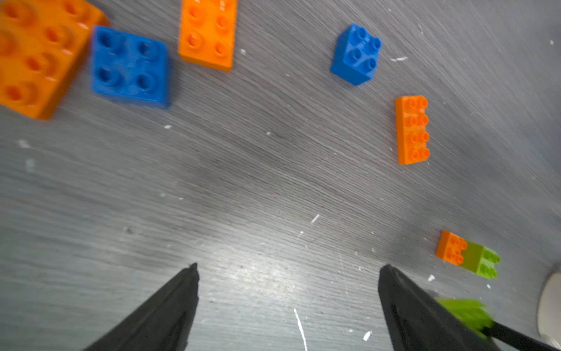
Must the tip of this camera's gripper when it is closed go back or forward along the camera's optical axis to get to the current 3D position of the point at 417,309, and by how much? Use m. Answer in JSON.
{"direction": "back", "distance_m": 0.026}

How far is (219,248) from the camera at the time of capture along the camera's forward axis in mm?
143

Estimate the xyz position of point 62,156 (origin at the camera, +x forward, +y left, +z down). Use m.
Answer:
(0.110, 0.125, -0.006)

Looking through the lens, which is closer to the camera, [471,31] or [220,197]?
[220,197]

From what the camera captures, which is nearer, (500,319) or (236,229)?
(236,229)

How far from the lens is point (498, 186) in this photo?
0.938 feet

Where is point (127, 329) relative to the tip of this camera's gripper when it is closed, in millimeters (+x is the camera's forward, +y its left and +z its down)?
(-36, 48, -5)

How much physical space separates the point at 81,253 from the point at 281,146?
0.139 m

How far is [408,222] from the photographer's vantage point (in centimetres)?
21.7

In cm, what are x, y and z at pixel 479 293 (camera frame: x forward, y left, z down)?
(28.0, -27.9, 16.6)

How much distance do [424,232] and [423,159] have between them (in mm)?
84

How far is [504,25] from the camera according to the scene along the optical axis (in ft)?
0.899

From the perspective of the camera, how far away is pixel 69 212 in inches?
4.40

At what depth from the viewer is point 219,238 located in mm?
143

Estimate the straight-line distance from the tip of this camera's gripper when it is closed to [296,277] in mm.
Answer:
82

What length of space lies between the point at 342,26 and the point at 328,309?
240mm

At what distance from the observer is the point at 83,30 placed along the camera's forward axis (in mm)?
103

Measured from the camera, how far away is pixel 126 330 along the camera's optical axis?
0.059 m

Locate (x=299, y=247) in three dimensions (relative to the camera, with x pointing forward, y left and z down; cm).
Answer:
(16.8, -1.2, 6.2)

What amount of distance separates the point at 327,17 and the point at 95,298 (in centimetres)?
25.1

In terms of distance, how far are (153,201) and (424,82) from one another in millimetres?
279

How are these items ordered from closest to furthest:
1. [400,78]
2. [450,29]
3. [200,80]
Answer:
[200,80] → [400,78] → [450,29]

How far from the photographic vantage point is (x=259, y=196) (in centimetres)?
15.3

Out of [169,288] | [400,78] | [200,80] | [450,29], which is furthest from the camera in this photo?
[450,29]

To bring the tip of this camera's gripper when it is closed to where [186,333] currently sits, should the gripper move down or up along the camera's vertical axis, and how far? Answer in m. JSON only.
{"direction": "down", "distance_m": 0.019}

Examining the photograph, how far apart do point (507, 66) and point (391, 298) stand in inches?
15.29

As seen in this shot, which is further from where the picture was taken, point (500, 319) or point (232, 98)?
point (500, 319)
